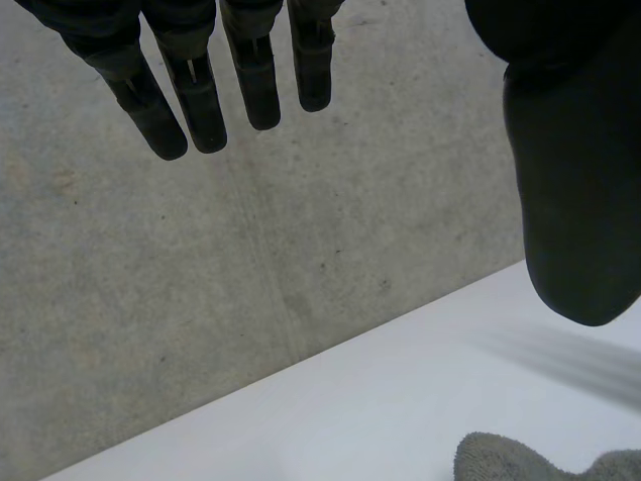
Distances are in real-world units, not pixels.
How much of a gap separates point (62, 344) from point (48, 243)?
152 mm

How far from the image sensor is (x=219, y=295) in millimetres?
669

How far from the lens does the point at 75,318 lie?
23.32 inches

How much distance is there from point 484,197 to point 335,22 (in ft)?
1.547

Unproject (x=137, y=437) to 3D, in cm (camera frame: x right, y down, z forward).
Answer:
(-29.0, 31.2, 62.1)

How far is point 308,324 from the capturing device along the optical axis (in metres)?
0.729

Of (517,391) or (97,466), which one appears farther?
(97,466)

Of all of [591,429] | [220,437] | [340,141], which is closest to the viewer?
[591,429]

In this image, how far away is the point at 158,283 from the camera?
0.633 meters

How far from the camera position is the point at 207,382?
0.666 meters

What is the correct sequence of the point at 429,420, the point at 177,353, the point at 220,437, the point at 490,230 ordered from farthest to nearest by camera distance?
1. the point at 490,230
2. the point at 177,353
3. the point at 220,437
4. the point at 429,420

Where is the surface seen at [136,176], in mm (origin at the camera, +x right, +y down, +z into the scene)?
(-286, -100, 616)

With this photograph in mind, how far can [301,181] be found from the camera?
28.11 inches

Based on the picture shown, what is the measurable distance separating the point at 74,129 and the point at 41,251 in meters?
0.184

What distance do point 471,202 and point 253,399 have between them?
593 mm

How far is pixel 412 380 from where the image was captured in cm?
56.7

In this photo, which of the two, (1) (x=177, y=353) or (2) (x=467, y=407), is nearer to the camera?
(2) (x=467, y=407)

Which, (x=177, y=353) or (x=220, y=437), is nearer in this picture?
(x=220, y=437)

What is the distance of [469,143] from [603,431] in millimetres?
605

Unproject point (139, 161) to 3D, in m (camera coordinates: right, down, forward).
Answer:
(-0.282, -0.124, 0.616)

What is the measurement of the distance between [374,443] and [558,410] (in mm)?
211

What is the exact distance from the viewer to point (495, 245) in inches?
34.73

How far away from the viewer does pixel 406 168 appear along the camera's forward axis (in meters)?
0.792
